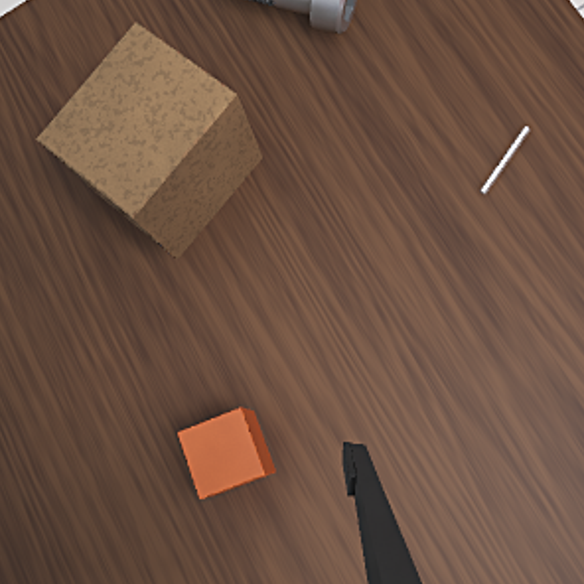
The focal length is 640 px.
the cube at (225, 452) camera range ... 241 mm
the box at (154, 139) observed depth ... 245 mm
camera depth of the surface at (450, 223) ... 279 mm
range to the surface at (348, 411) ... 266 mm
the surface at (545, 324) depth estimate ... 264 mm
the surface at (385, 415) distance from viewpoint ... 263 mm
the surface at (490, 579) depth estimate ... 243 mm
